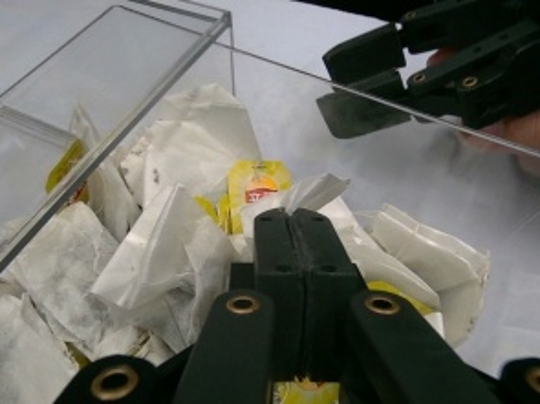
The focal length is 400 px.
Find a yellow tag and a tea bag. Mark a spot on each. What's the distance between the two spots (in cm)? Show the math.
Yellow tag: pixel (306, 397), depth ~ 9.0 cm
Tea bag: pixel (447, 262), depth ~ 13.7 cm
Offset in the image plane ~ 6.1 cm
Depth offset = 13.7 - 9.0 = 4.7 cm
Distance = sqrt(offset in the image plane**2 + depth offset**2) = sqrt(6.1**2 + 4.7**2) = 7.7 cm
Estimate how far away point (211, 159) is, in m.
0.151
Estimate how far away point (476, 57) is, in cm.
15.5
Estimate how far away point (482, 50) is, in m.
0.157
